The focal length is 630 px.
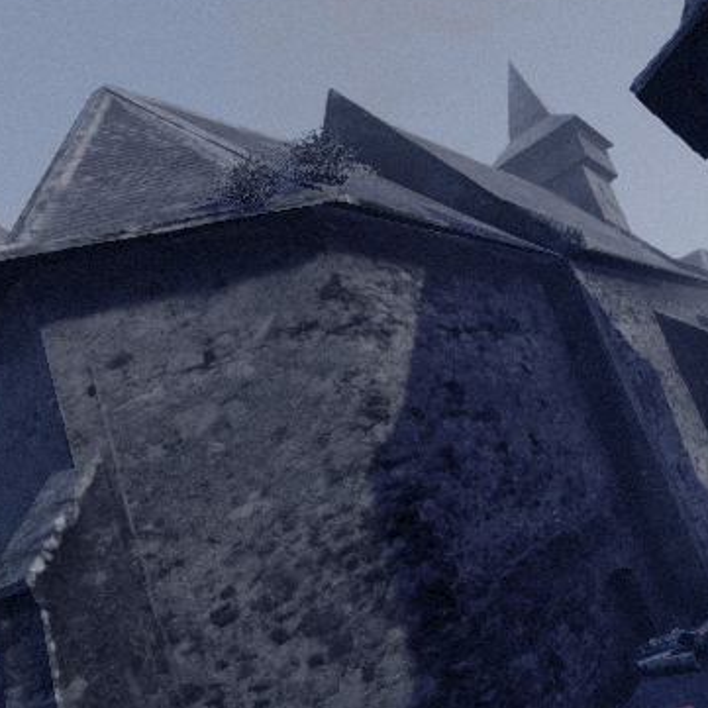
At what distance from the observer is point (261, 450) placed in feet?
22.7

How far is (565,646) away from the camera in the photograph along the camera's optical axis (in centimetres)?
765

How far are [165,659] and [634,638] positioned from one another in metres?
7.63

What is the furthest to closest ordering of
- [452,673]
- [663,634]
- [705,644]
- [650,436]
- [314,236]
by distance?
[650,436], [663,634], [705,644], [314,236], [452,673]

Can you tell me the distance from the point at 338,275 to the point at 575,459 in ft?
17.4

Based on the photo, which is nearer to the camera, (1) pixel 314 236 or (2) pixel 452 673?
(2) pixel 452 673

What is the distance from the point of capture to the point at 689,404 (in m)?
13.5

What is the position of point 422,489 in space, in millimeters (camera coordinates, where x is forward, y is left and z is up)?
(6992, -795, -1544)

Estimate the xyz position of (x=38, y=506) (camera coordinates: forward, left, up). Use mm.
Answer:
(6559, 3130, -1553)

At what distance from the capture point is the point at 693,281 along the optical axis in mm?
17772

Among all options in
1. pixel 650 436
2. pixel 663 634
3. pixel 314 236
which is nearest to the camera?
pixel 314 236

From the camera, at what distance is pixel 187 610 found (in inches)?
252

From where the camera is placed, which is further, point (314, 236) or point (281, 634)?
point (314, 236)

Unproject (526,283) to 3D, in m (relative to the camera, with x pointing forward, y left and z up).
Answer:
(11.52, -3.25, 1.30)

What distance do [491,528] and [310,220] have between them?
4.38 metres

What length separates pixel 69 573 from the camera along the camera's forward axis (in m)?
5.90

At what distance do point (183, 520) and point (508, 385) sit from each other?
513 cm

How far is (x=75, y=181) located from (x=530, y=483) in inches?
287

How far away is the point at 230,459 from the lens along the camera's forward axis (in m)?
6.87

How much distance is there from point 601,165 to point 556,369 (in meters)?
17.6

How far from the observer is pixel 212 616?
6398 millimetres

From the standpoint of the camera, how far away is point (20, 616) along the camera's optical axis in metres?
5.64
